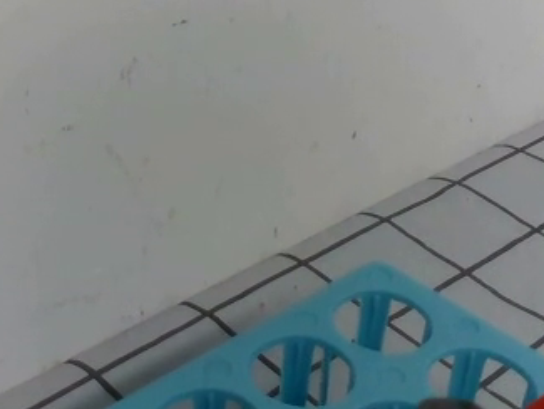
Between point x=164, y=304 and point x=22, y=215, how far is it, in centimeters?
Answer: 8.3
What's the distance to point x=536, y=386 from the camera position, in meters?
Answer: 0.265
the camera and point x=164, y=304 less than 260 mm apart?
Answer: no
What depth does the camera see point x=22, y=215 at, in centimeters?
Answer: 31.2
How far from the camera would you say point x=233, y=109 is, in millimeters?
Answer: 356
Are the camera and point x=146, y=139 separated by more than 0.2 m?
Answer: yes
